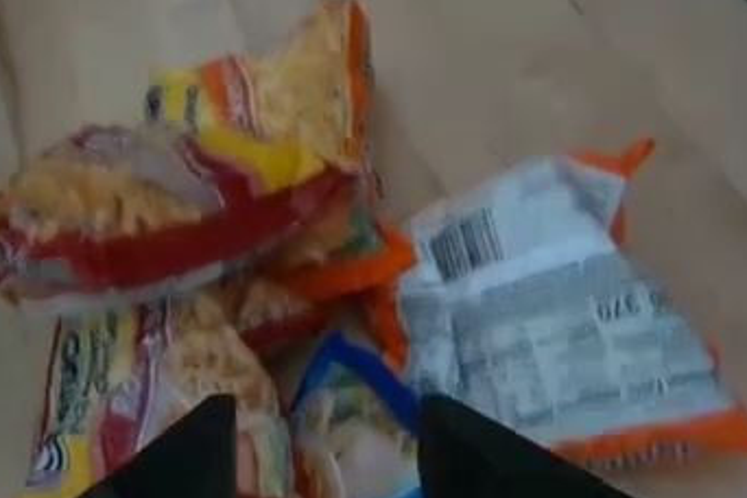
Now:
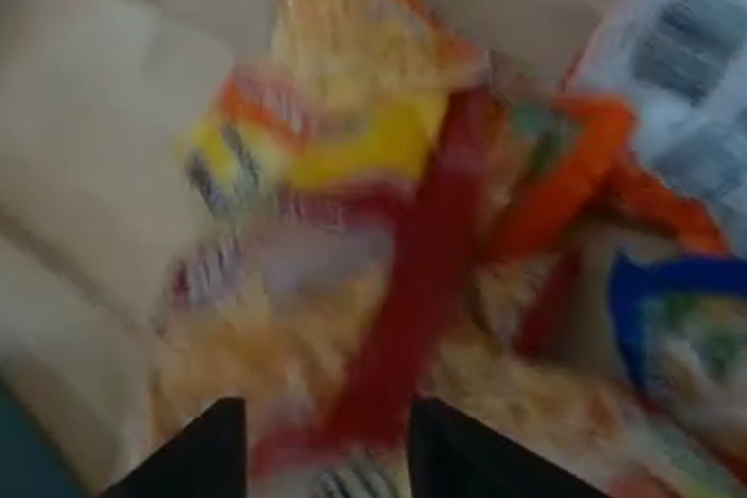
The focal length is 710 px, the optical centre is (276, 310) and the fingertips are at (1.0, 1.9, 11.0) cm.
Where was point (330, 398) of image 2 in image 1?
[114, 237]
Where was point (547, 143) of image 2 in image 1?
[359, 241]
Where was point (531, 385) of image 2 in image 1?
[234, 353]
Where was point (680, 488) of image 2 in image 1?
[261, 459]
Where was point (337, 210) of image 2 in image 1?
[208, 168]
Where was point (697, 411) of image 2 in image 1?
[309, 437]
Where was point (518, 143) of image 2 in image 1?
[345, 228]
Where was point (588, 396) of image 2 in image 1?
[255, 380]
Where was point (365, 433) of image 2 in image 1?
[119, 281]
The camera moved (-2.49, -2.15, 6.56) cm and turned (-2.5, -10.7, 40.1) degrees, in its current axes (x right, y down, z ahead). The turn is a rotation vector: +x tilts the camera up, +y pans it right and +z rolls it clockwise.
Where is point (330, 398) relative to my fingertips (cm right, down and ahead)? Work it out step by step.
Match in image 1: (114, 237)
Lens distortion: small
Without the rotation = (114, 237) rotated by (2.5, 10.7, -40.1) degrees = (220, 285)
Disparity in y = 285 − 398 = -113 px
Pixels from centre = 285 − 310 = -25 px
Depth = (focal length × move down − pixels from centre × move ahead) ÷ disparity = (710 × (-2.15) − (-25) × 6.56) ÷ (-113) = (-1526.5 − (-164)) ÷ (-113) = -1362.5 ÷ (-113) = 12.1 cm
Right of the camera = (x − centre x) × depth ÷ focal length = (330 − 276) × 12.1 ÷ 710 = 0.9 cm
Down from the camera = (y − centre y) × depth ÷ focal length = (398 − 310) × 12.1 ÷ 710 = 1.5 cm
Offset = (right, down, depth) − fingertips = (0.9, 1.5, 12.1) − (1.0, 1.9, 11.0) = (-0.1, -0.4, 1.1) cm
Between the fingers? maybe
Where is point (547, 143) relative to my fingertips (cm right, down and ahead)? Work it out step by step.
Match in image 1: (359, 241)
Lens distortion: small
Without the rotation = (359, 241) rotated by (2.5, 10.7, -40.1) degrees = (410, 125)
Disparity in x = 410 − 547 = -137 px
Pixels from centre = 410 − 276 = 134 px
Depth = (focal length × move right − pixels from centre × move ahead) ÷ disparity = (710 × (-2.49) − 134 × 6.56) ÷ (-137) = (-1767.9 − 879.04) ÷ (-137) = -2646.94 ÷ (-137) = 19.3 cm
Right of the camera = (x − centre x) × depth ÷ focal length = (547 − 276) × 19.3 ÷ 710 = 7.4 cm
Down from the camera = (y − centre y) × depth ÷ focal length = (143 − 310) × 19.3 ÷ 710 = -4.5 cm
Offset = (right, down, depth) − fingertips = (7.4, -4.5, 19.3) − (1.0, 1.9, 11.0) = (6.4, -6.4, 8.3) cm
Between the fingers? no
